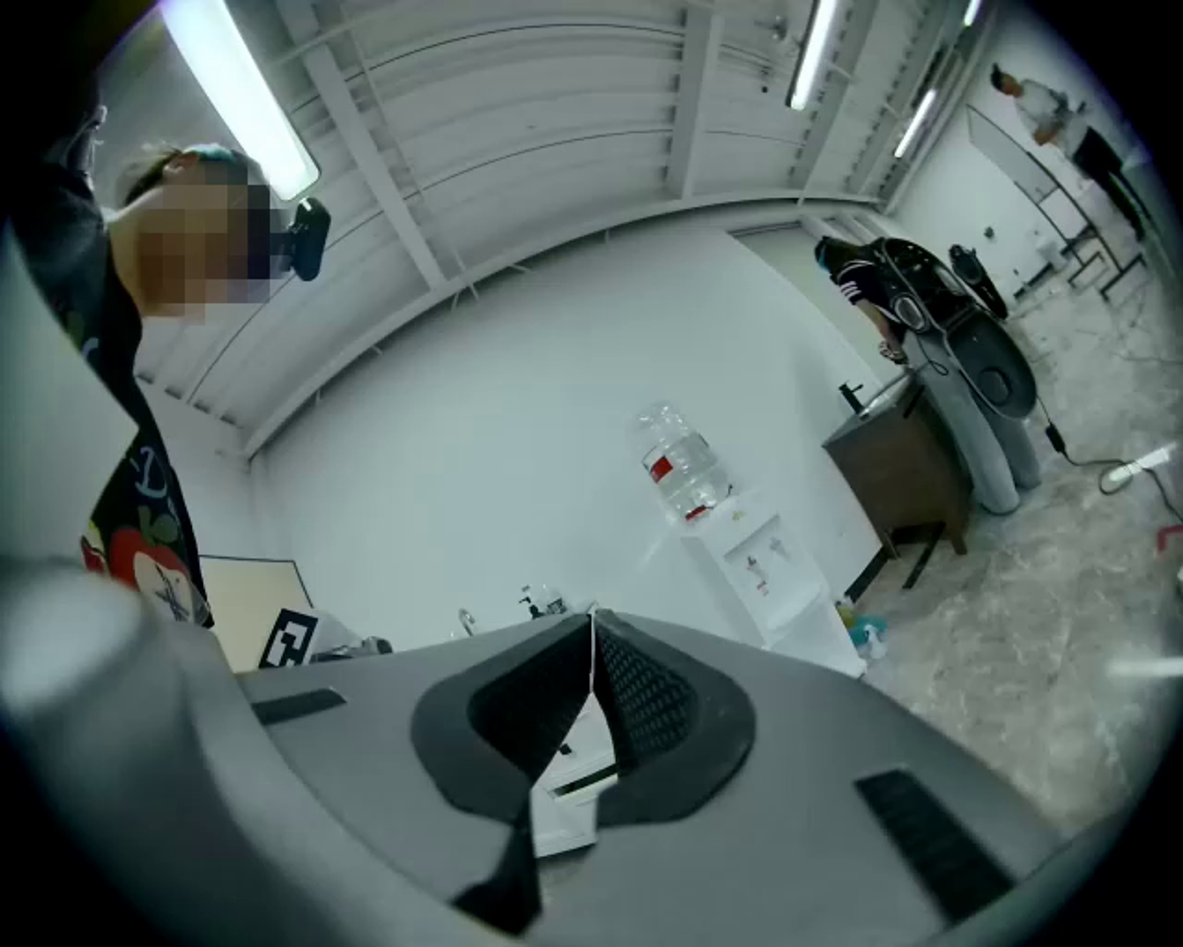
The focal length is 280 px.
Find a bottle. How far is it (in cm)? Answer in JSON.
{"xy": [679, 461], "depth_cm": 94.5}
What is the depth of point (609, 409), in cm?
131.4
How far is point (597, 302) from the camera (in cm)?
151.5
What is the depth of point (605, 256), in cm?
164.9
